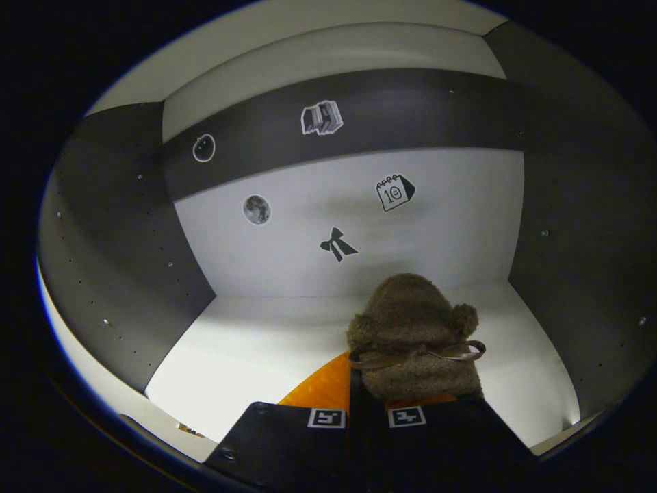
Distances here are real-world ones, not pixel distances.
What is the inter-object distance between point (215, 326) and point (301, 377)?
177mm

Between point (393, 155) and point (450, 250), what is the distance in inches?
5.81

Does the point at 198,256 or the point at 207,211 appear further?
the point at 198,256

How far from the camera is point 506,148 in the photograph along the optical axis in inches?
6.48

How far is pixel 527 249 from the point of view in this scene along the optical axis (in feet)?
0.606

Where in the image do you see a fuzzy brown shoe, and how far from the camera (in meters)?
[412, 335], 0.103 meters

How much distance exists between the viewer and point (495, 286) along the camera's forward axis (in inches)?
9.29

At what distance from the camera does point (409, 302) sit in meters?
0.135

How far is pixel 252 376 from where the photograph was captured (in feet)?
0.635

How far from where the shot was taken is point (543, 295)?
0.147 m

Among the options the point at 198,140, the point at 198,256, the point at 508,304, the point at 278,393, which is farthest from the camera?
the point at 198,256

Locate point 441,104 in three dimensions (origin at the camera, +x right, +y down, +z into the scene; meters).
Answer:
(0.113, -0.178, 0.166)

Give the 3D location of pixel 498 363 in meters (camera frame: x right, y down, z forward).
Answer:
(0.159, 0.131, 0.134)

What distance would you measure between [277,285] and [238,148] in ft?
0.744

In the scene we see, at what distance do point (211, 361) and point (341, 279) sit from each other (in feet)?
0.733

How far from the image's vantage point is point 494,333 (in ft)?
0.559

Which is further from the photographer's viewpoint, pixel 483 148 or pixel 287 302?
pixel 287 302

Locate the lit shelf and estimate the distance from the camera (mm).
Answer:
(251, 349), 236 mm

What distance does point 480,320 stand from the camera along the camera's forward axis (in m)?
0.195
